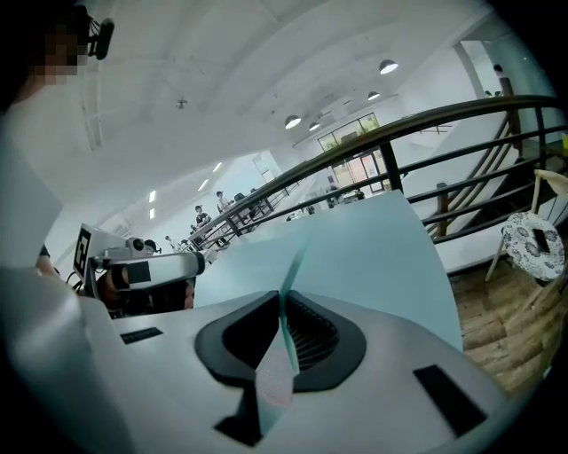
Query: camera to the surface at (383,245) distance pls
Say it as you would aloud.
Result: thirty-two centimetres
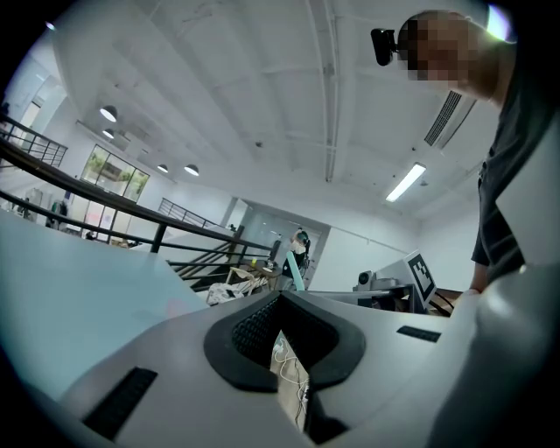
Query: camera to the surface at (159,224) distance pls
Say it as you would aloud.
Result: eighty-six centimetres
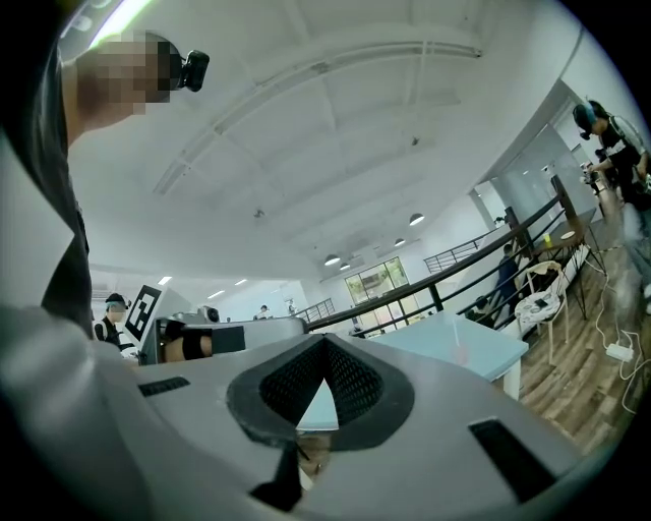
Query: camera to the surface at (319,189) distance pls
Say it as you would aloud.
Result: three hundred seventy-one centimetres
